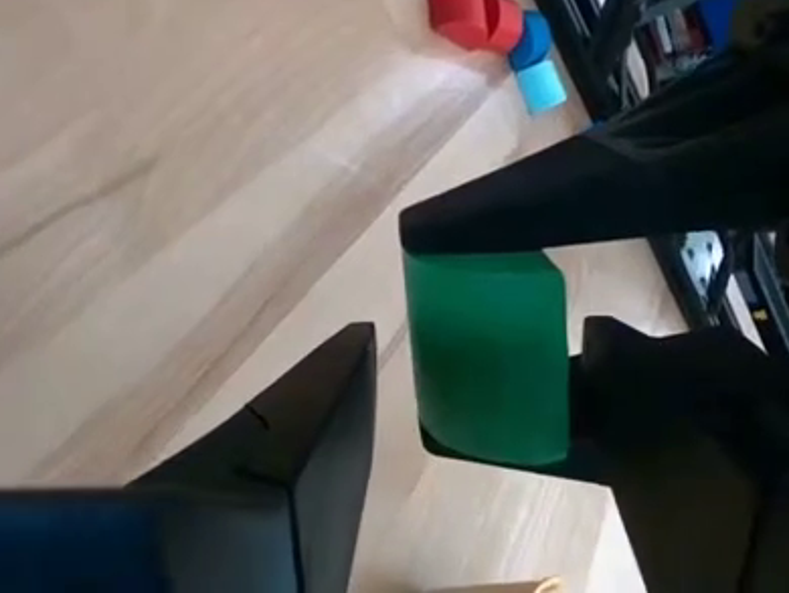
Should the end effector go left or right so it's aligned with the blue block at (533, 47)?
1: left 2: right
2

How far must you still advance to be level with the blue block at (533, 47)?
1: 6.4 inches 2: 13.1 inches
2

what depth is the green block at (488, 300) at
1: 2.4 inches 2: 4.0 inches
2

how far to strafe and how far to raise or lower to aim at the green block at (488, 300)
right: 0.1 inches, up: 0.4 inches

